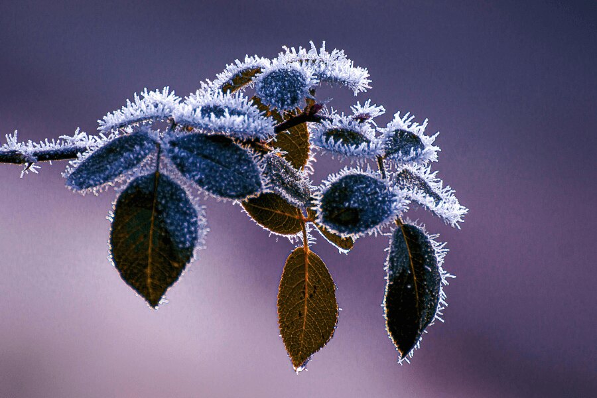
Input: Give me the range from the camera to the brown leaf @ [306, 306]. Report lengths in inches. Number only.
Output: 7.9
Input: Is the point at [418, 235] more remote from the camera than the point at [309, 268]? Return a boolean.
Output: false
Input: What's the depth to the leaf @ [152, 234] in inches? Number only.
Output: 6.0
Input: Report the depth value at the point at [379, 219]. Report lengths in inches. Number only.
Output: 6.1
Input: Please compute the straight-line distance between the point at [174, 142] and the leaf @ [152, 234]. Report lengths in inches. Number only.
Output: 0.8
Input: How far away does the point at [174, 142] sit from the point where this was shot in inches? Number only.
Output: 6.2
Input: Report the point-to-point distance between the point at [309, 268] and the brown leaf @ [306, 306]. Report lengths in inches. Number only.
Output: 0.4
